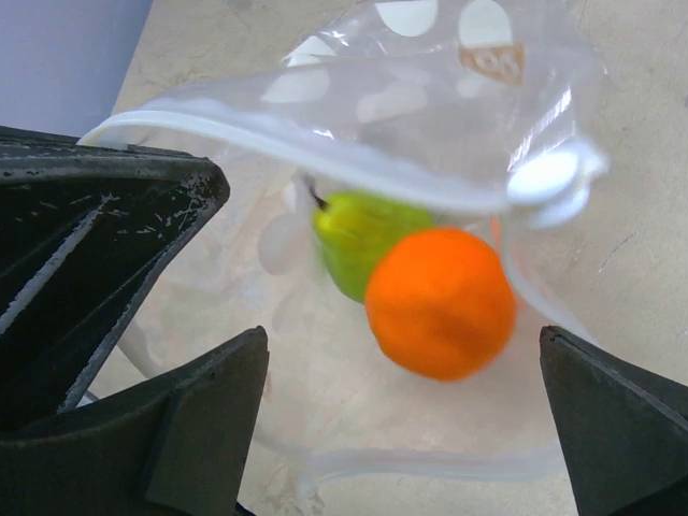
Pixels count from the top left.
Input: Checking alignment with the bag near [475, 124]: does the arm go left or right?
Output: Right
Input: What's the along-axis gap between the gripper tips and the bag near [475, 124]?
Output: 19.9 centimetres
